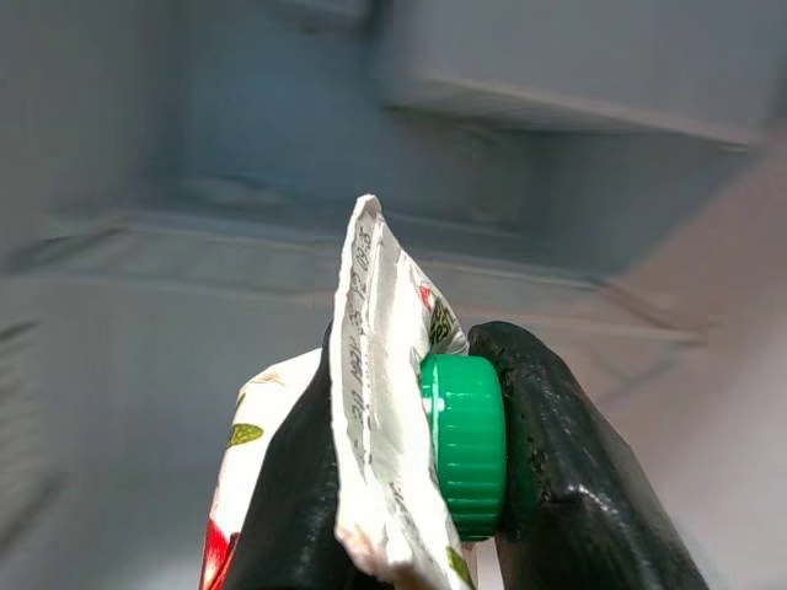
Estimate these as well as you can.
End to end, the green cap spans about 2.6 centimeters.
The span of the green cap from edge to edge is 1.0 centimeters.
